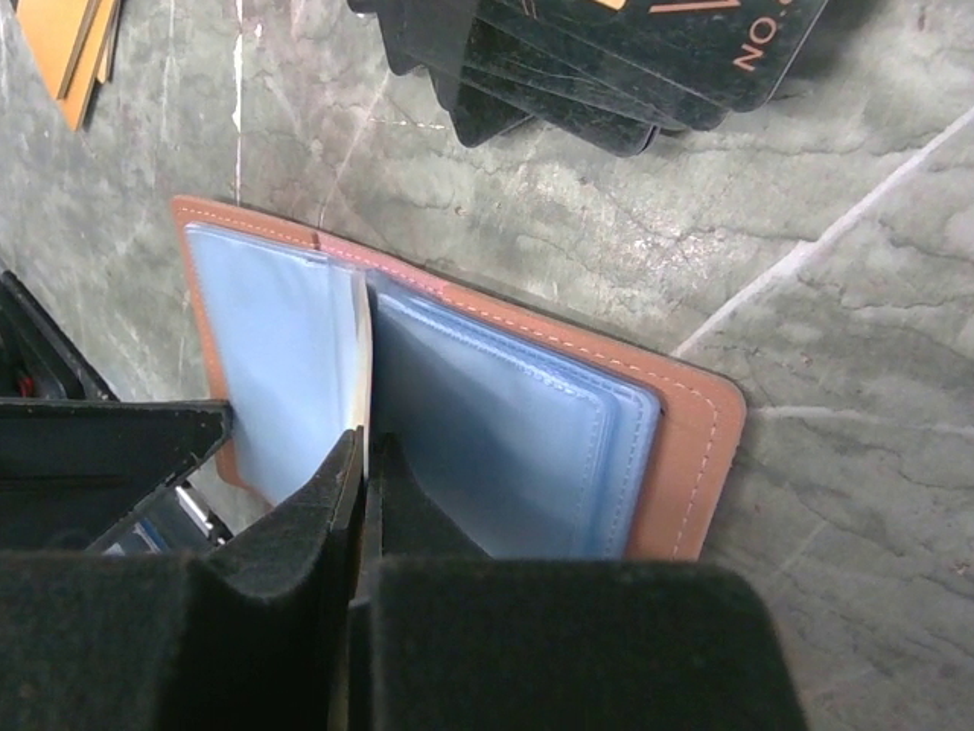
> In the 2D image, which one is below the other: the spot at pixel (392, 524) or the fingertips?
the spot at pixel (392, 524)
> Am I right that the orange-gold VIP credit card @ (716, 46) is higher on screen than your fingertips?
yes
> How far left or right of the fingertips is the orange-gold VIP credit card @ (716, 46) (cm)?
right by 4.4 centimeters
